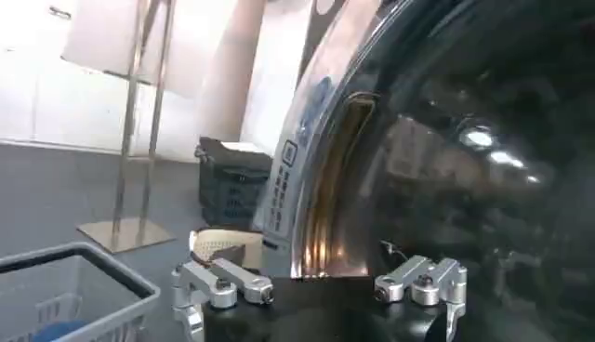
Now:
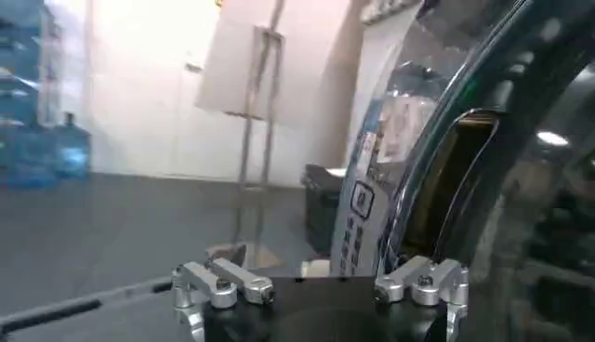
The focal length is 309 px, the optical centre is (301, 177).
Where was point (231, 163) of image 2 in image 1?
[111, 130]
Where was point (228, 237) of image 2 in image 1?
[107, 213]
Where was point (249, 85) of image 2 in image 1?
[134, 42]
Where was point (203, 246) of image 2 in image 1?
[75, 223]
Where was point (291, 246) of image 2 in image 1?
[182, 221]
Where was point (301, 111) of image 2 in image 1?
[194, 79]
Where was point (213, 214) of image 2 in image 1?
[88, 188]
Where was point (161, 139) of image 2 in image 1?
[11, 96]
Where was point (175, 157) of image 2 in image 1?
[34, 120]
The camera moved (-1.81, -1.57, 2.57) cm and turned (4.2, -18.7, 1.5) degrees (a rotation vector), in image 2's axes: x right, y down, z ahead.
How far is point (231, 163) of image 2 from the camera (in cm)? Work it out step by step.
In image 1: (111, 130)
Lens distortion: small
Corrected for the turn = (111, 130) rotated by (-4.2, 18.7, -1.5) degrees = (230, 161)
Parallax in y = 161 - 163 = -2 px, too small to triangulate
Estimated depth: about 322.1 cm
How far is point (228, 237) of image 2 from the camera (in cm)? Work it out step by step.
In image 1: (107, 213)
Lens distortion: small
Corrected for the turn = (107, 213) rotated by (-4.2, 18.7, -1.5) degrees = (227, 233)
Parallax in y = 233 - 237 = -4 px, too small to triangulate
Estimated depth: about 178.0 cm
